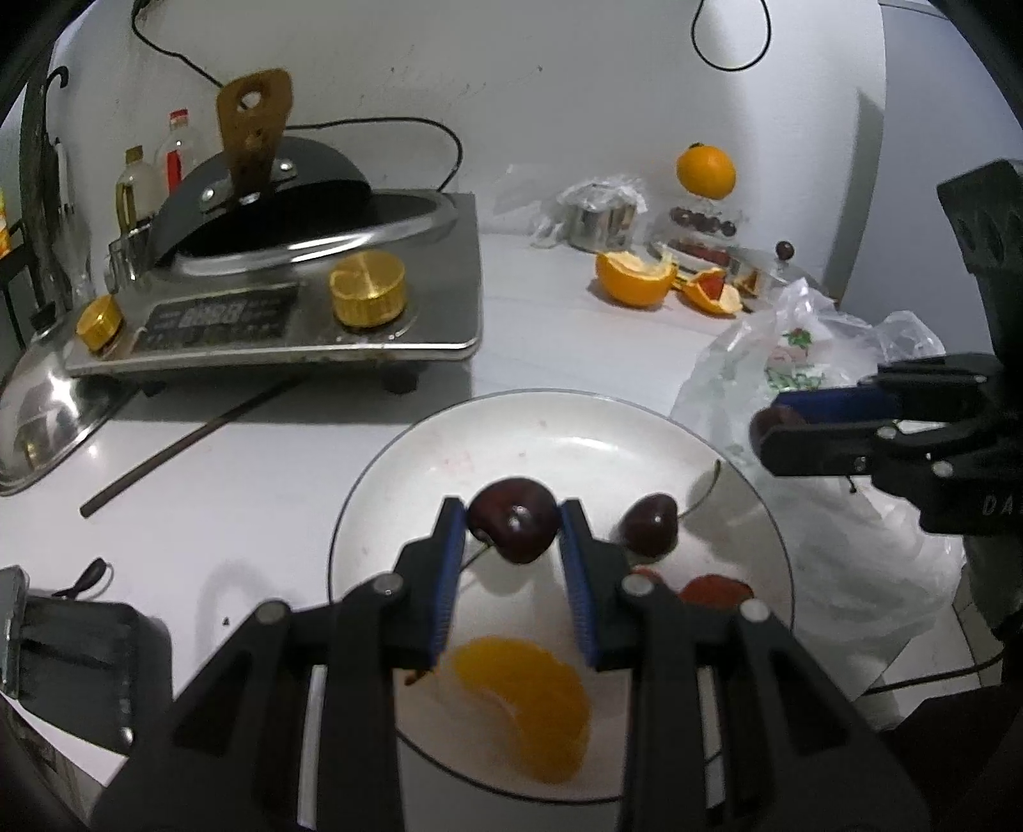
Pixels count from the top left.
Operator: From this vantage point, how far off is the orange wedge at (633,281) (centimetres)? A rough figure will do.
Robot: Around 36 cm.
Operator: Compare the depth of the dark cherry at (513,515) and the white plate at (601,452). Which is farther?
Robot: The white plate.
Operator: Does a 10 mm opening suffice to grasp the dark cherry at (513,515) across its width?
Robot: No.
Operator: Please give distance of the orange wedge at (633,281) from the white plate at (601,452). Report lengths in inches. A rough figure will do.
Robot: Around 9 in.
